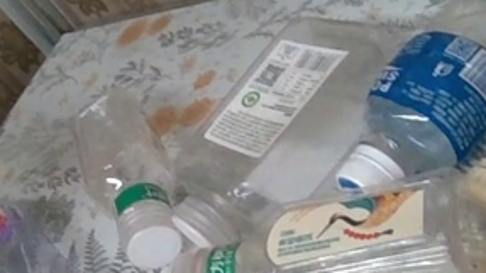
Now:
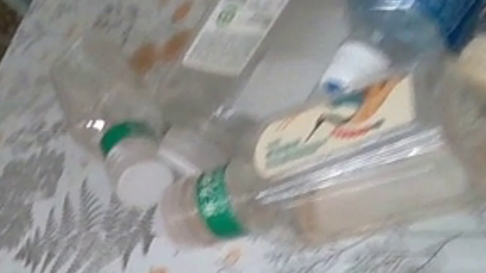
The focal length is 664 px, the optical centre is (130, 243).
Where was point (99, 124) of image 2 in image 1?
[116, 182]
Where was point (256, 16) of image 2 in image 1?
[280, 104]
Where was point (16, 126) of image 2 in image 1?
[28, 165]
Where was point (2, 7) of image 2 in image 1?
[26, 45]
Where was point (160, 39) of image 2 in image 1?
[180, 103]
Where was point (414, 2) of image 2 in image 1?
[431, 116]
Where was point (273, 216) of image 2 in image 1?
out of view
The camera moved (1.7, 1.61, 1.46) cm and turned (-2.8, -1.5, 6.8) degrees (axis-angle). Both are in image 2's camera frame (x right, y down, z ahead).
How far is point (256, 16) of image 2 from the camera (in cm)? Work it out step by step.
In image 1: (280, 104)
Lens distortion: small
With the camera's turn undone = (280, 104) rotated by (2.8, 1.5, -6.8) degrees = (280, 51)
Shift in y = 51 - 16 = 35 px
Pixels from centre = 51 - 243 = -192 px
Depth = (focal length · move down - pixels from centre · move ahead) / shift = (664 · 1.61 - (-192) · 1.46) / 35 = (1069.04 - (-280.32)) / 35 = 1349.36 / 35 = 38.6 cm
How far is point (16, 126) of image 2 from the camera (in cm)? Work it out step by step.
In image 1: (28, 165)
Lens distortion: small
With the camera's turn undone = (28, 165) rotated by (2.8, 1.5, -6.8) degrees = (35, 144)
Shift in x = 35 - 16 = 19 px
Pixels from centre = 35 - 130 = -95 px
Depth = (focal length · move right - pixels from centre · move ahead) / shift = (664 · 1.7 - (-95) · 1.46) / 19 = (1128.8 - (-138.7)) / 19 = 1267.5 / 19 = 66.7 cm
